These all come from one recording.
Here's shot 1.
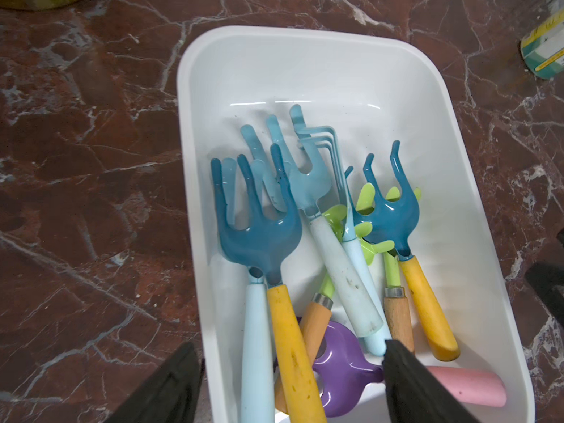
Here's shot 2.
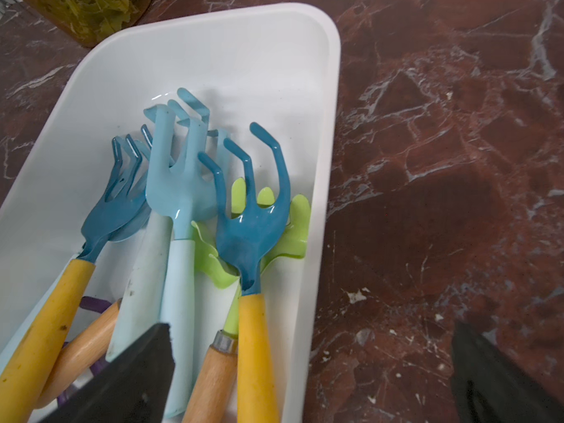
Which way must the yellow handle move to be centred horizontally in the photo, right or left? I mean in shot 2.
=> right
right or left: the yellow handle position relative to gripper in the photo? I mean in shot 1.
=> right
